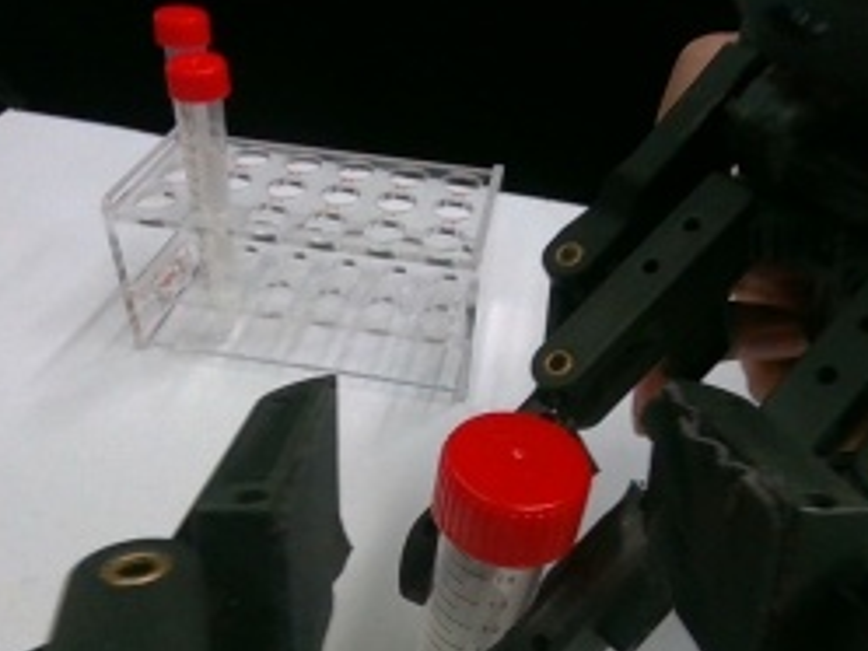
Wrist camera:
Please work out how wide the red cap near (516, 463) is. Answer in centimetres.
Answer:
about 2.0 centimetres
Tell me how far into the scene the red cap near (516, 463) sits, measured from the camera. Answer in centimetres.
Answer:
about 10.3 centimetres
